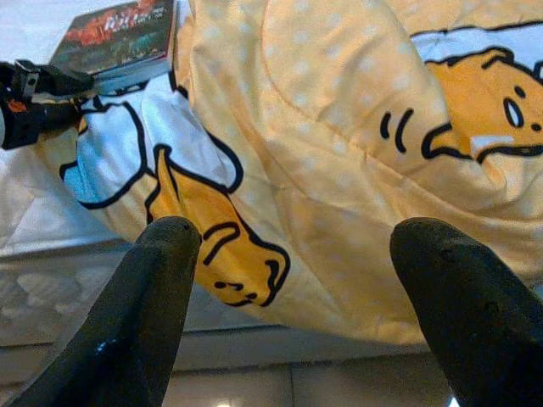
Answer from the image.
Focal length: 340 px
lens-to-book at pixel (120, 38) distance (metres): 0.38
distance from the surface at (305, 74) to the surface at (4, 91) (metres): 0.22
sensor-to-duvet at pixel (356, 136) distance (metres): 0.24
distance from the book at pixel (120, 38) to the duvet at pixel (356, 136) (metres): 0.30
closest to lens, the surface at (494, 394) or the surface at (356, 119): surface at (494, 394)
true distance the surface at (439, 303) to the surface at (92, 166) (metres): 0.30
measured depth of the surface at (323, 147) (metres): 0.25
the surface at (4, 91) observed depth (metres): 0.26
